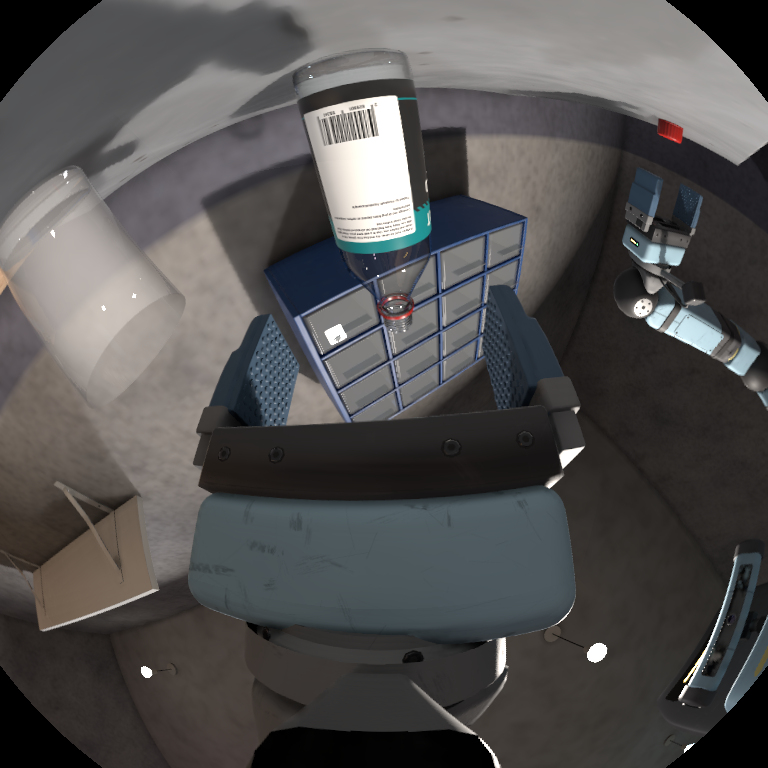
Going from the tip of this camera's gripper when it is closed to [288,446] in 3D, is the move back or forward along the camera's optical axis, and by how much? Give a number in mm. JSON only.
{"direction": "back", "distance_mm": 60}

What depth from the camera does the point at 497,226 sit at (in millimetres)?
358

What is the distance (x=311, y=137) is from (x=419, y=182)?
0.252 ft

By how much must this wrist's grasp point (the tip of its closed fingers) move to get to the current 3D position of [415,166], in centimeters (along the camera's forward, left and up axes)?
(1.6, -2.1, 11.3)

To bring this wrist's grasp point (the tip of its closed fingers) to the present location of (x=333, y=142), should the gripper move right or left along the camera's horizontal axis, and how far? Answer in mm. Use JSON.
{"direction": "left", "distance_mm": 28}

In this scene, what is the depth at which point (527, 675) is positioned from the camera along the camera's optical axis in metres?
0.800

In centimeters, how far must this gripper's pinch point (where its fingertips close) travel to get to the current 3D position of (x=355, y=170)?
10.3

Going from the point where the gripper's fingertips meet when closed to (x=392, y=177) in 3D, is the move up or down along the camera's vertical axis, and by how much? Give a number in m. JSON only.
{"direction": "up", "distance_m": 0.100}

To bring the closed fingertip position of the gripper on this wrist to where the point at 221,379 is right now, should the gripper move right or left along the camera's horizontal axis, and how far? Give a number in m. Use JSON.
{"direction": "left", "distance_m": 0.061}

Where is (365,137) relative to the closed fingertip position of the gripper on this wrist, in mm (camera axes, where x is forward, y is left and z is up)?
(-9, 9, 114)

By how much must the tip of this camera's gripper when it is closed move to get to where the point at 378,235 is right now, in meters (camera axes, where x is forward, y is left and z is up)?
(0.045, 0.002, 0.074)

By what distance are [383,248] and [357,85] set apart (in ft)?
0.368

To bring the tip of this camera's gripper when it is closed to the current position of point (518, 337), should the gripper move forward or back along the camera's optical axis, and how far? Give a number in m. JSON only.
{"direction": "back", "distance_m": 0.041}

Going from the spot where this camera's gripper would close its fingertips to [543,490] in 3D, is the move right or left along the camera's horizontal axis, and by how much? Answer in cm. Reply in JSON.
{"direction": "right", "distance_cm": 3.6}

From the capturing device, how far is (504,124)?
15.00 inches

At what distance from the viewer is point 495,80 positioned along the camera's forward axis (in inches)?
7.25

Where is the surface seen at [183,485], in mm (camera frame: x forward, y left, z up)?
(557, 494, -250)

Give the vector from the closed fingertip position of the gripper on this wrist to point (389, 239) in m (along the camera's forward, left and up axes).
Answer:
(0.048, -0.005, 0.072)

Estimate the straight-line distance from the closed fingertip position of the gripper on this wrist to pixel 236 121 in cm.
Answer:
34.0

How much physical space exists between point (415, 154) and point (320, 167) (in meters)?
0.061
